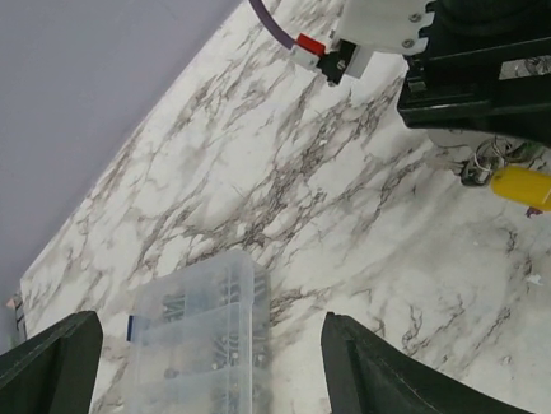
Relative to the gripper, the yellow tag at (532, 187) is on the right.
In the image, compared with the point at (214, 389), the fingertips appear higher.
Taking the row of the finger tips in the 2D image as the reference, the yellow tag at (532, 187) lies above it.
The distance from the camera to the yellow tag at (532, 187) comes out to 31.7 centimetres.
